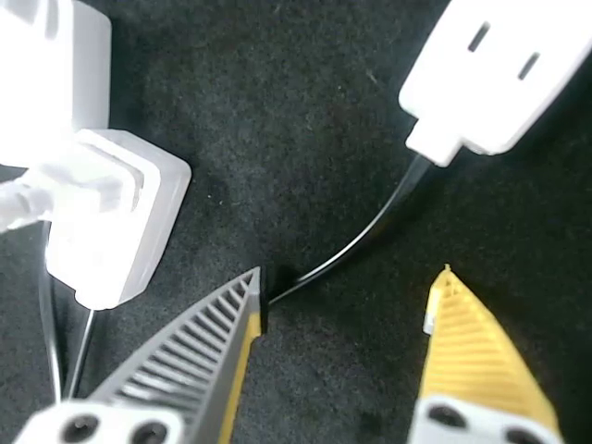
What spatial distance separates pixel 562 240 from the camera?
10.9 cm

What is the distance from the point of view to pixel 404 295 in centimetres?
12.2

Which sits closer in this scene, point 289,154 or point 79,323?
point 289,154

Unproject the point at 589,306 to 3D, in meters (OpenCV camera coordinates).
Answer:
(0.079, 0.023, 0.110)

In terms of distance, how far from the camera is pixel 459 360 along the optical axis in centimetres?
9.1

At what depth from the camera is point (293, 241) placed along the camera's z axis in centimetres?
12.9

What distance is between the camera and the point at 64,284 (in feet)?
0.509

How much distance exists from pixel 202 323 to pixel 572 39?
0.333 ft

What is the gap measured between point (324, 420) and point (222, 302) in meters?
0.057

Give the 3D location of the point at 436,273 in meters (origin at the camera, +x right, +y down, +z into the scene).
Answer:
(0.042, 0.016, 0.119)

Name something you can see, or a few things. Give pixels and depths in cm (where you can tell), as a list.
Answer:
- white adapter block [103,222]: 12.2 cm
- thin black cable [356,240]

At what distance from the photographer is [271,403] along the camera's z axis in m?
0.138

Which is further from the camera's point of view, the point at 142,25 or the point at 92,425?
the point at 142,25

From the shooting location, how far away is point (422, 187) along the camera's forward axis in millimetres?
117

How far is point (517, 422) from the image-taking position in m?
0.071

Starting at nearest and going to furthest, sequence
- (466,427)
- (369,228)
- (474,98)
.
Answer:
(466,427) → (474,98) → (369,228)

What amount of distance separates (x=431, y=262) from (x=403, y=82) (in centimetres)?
5.0
